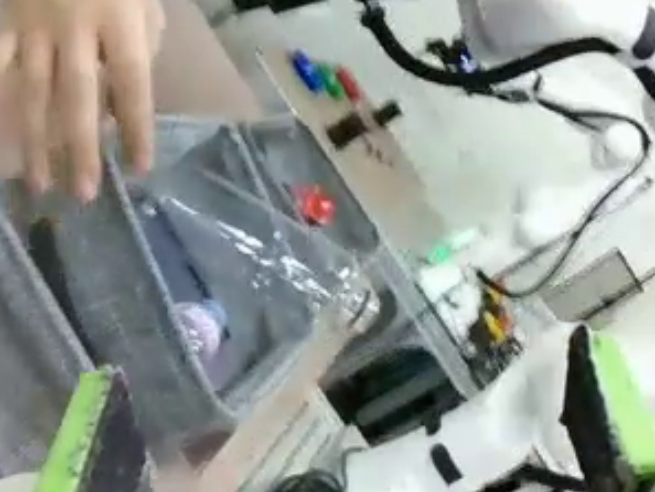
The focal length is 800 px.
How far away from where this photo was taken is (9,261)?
0.433 metres

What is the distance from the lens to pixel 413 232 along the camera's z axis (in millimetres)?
2481

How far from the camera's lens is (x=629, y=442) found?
11.0 cm

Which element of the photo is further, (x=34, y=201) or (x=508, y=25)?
(x=508, y=25)

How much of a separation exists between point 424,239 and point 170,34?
5.430 ft

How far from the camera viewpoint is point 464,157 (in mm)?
3260

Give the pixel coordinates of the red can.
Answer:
(314, 201)

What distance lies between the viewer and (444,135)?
325.5 cm

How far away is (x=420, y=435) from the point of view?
1065 millimetres

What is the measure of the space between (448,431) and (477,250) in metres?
1.136

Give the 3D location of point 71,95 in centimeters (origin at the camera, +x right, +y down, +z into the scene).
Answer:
(-12.6, -7.2, 37.5)

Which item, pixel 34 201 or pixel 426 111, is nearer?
pixel 34 201

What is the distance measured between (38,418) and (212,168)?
342 mm

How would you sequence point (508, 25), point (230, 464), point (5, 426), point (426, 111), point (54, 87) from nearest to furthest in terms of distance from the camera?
1. point (54, 87)
2. point (5, 426)
3. point (230, 464)
4. point (508, 25)
5. point (426, 111)

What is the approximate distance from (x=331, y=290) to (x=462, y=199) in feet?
8.747

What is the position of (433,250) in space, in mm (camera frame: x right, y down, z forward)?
(338, 17, 2548)

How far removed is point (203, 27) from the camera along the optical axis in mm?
1186

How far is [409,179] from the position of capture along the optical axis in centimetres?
279.2
